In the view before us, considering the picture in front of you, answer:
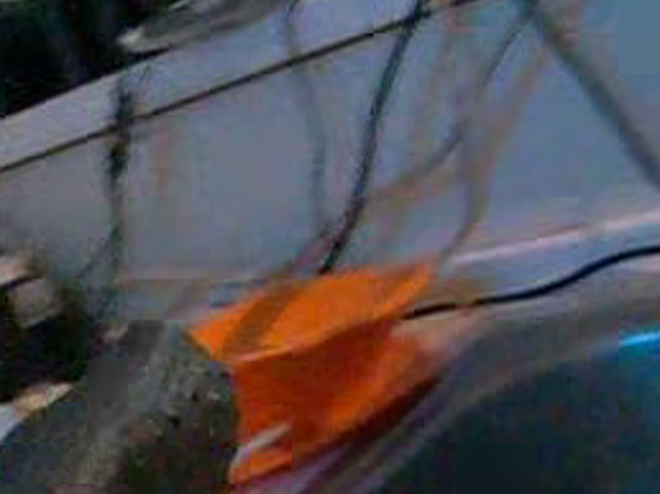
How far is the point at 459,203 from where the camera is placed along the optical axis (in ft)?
2.247

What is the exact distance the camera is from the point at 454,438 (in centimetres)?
52.1

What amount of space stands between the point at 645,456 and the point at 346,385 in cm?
16.9

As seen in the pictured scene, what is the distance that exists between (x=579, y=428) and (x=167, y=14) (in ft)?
1.263

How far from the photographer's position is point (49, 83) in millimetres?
971

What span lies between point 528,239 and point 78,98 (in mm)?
385

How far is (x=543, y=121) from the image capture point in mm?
628

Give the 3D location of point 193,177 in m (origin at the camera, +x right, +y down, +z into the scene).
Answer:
(-0.102, -0.051, 0.807)

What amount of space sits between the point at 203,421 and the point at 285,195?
667mm

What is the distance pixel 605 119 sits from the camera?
60.6 centimetres

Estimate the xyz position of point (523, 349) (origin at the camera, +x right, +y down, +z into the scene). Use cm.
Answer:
(11.1, 5.9, 57.8)

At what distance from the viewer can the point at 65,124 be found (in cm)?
86.1

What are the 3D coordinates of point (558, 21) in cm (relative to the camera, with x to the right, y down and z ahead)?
(13.4, -13.1, 59.7)

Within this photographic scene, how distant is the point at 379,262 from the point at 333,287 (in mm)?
87

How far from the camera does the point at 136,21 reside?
0.870 m

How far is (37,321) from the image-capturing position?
0.876m

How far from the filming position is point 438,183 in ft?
2.248

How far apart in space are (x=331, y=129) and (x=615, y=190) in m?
0.201
